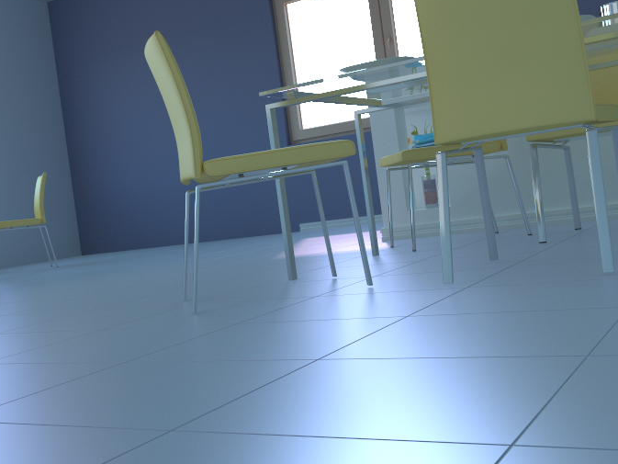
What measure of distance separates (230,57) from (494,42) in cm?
526

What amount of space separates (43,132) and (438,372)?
23.6ft

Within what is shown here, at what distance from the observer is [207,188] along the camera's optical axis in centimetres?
233

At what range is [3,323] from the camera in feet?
7.69

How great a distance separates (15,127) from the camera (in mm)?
7345

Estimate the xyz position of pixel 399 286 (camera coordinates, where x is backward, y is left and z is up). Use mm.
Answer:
(-2032, -224, -134)

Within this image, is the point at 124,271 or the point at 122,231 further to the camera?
the point at 122,231

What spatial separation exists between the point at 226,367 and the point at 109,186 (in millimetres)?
6668

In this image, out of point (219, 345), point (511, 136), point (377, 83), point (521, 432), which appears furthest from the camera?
point (377, 83)

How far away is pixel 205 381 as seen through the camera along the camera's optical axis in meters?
1.17

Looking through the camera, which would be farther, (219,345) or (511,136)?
(511,136)

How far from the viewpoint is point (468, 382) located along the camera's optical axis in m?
0.98

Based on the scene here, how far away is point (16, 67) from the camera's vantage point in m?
7.43

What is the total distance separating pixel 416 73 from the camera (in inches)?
89.9

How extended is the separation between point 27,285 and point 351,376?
338cm

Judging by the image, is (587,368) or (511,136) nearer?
(587,368)

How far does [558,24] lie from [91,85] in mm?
6502

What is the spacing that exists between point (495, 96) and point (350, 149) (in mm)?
389

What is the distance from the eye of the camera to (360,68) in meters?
2.37

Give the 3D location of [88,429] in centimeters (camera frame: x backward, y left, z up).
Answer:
(-97, 27, -24)

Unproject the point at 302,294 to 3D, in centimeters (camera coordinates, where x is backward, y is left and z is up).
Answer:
(-212, 2, -16)

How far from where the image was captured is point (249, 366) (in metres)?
1.25

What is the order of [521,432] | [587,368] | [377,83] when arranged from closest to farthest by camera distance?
[521,432] < [587,368] < [377,83]
